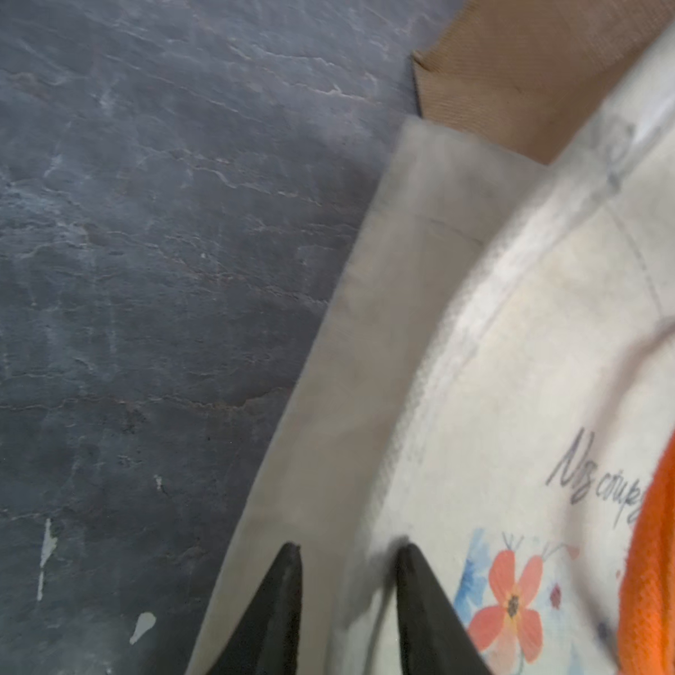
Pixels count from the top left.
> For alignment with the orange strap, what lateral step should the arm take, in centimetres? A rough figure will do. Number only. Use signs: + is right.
11
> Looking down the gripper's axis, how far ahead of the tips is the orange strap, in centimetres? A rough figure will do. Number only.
2
